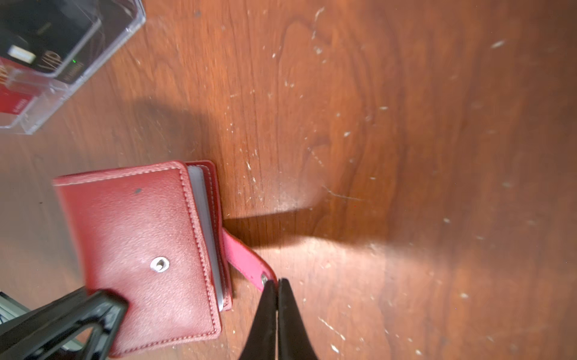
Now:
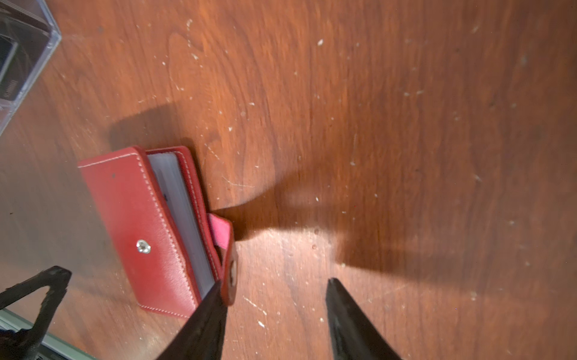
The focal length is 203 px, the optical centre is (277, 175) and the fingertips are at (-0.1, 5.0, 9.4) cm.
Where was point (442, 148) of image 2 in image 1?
out of view
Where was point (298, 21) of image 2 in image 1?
[472, 18]
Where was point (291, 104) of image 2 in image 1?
[438, 112]
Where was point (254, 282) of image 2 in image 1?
[337, 304]
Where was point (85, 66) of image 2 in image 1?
[169, 53]
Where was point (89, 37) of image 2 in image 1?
[181, 22]
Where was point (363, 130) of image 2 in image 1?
[532, 149]
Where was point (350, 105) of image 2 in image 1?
[521, 118]
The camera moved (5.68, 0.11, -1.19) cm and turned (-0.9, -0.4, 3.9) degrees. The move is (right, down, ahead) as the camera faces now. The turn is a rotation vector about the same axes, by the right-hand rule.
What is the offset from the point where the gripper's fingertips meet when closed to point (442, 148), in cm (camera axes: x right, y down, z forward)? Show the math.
Same point in image 1: out of view, so can't triangulate
Depth by eye ≈ 7.7 cm
Right of the camera = (x - centre x) * depth / focal length = (442 - 277) * 7.7 / 203 = 6.3 cm
Down from the camera = (y - centre y) * depth / focal length = (148 - 175) * 7.7 / 203 = -1.0 cm
Offset = (right, down, depth) - fingertips = (6.3, -1.0, 7.7) - (-0.1, 5.0, 9.4) = (6.4, -6.0, -1.7) cm
Between the fingers? no
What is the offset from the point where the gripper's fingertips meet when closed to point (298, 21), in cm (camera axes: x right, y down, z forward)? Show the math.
Same point in image 1: (472, 18)
Lens distortion: small
Without the rotation = (472, 18) rotated by (0.9, 0.4, -3.9) degrees = (466, -2)
Disparity in x = 466 - 298 = 168 px
Pixels from centre = 466 - 277 = 189 px
Depth = (focal length * move right - pixels from centre * move ahead) / disparity = (203 * 5.68 - 189 * (-1.19)) / 168 = (1153.04 - (-224.91)) / 168 = 1377.95 / 168 = 8.2 cm
Right of the camera ≈ 0.9 cm
Down from the camera ≈ -5.9 cm
Offset = (right, down, depth) - fingertips = (0.9, -5.9, 8.2) - (-0.1, 5.0, 9.4) = (1.0, -10.9, -1.2) cm
Between the fingers? no
